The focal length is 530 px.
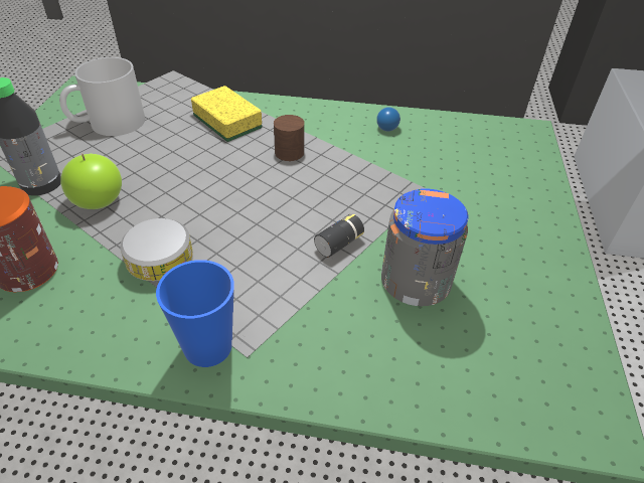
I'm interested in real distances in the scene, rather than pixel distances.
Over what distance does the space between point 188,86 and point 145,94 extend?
8.2cm

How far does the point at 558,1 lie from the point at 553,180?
0.417 meters

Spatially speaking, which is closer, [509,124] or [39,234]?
[39,234]

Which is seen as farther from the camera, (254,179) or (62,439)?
(62,439)

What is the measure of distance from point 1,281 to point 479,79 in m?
0.966

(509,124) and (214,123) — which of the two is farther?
(509,124)

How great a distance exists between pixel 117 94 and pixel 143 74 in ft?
1.507

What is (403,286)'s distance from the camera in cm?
60.9

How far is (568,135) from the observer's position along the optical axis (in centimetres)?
239.7

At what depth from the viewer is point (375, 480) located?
1.272 m

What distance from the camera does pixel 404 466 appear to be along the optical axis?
129.9 centimetres

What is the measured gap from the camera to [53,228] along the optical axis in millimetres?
710

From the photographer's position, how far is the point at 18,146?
0.700m

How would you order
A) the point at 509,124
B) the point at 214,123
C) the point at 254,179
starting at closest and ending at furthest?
the point at 254,179, the point at 214,123, the point at 509,124

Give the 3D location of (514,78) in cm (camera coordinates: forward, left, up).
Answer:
(112.1, -40.4, 34.2)

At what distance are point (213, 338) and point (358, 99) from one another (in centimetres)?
82.6

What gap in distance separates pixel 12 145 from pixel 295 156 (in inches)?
15.64

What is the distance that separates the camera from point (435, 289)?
1.983ft

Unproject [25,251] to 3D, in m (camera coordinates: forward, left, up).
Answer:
(0.594, 0.339, -0.011)

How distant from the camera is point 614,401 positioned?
1.795 feet

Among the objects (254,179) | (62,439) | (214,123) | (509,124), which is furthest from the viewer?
(62,439)

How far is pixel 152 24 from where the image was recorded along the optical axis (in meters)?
1.157

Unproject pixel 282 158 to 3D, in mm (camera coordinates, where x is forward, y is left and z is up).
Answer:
(834, 63, 132)
